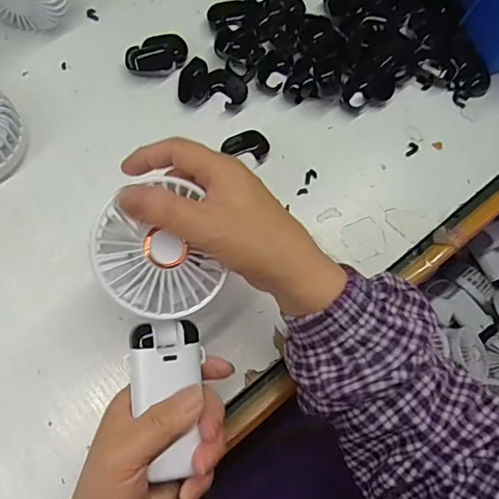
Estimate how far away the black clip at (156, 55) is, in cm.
46.0
